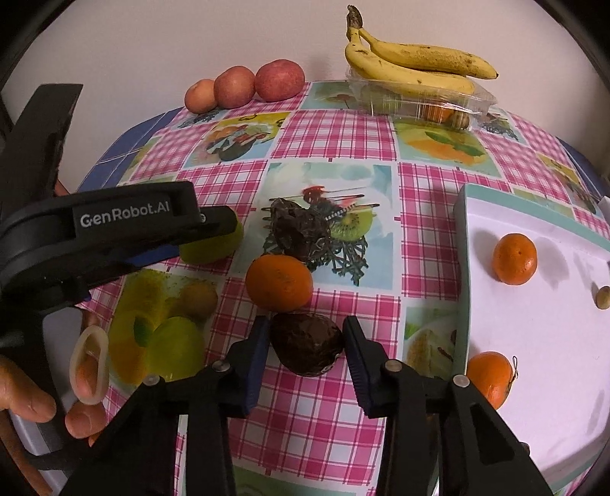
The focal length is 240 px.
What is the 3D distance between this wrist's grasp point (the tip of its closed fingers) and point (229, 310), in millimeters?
57

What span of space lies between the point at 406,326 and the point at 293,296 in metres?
0.071

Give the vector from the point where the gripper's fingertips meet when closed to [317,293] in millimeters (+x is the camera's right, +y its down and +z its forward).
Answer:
(8, -16, 19)

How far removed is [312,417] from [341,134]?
24.6 centimetres

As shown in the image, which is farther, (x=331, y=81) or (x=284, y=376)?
(x=331, y=81)

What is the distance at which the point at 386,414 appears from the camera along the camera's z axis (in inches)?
2.49

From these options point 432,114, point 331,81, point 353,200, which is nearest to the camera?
point 353,200

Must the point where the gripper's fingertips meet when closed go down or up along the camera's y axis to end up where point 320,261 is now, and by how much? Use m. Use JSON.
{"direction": "up", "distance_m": 0.037}

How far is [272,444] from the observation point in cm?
10.6

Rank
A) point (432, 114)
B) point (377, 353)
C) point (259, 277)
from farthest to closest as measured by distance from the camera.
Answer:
point (432, 114), point (259, 277), point (377, 353)

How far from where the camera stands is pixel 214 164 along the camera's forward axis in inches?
9.14

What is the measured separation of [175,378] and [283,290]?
0.268 ft

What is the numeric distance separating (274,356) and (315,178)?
0.478 ft

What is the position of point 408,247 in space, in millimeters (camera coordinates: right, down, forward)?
(74, -11, 152)

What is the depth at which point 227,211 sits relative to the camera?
0.142 meters

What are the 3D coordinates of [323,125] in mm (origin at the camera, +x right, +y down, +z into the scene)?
(22, -154, 232)

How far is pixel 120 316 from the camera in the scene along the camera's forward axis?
6.45 inches

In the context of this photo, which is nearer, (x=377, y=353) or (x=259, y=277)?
(x=377, y=353)

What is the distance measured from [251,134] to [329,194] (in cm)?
14.5

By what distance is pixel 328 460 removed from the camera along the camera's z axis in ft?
0.320

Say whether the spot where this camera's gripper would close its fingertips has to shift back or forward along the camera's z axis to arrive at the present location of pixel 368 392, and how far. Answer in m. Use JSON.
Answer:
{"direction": "back", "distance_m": 0.062}

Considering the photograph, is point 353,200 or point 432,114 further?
point 432,114

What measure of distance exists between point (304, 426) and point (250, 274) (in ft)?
0.308

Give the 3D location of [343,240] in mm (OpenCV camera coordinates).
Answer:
(28, -15, 163)

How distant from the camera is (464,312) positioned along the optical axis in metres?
0.102

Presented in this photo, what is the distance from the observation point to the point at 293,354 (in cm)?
10.7

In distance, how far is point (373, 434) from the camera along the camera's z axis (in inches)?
4.00
